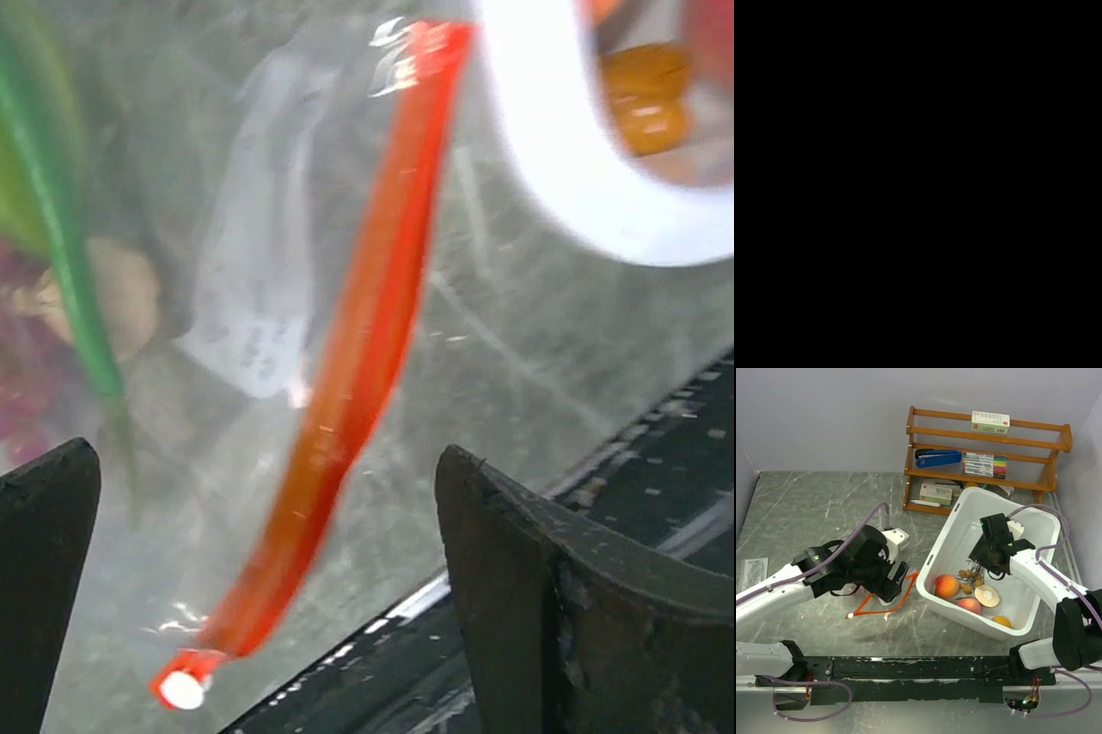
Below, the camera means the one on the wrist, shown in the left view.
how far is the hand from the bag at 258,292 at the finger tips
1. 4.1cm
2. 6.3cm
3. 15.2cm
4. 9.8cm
3
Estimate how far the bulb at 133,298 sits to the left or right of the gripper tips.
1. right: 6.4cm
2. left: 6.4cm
2
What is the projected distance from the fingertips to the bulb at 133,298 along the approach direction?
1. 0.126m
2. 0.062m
1
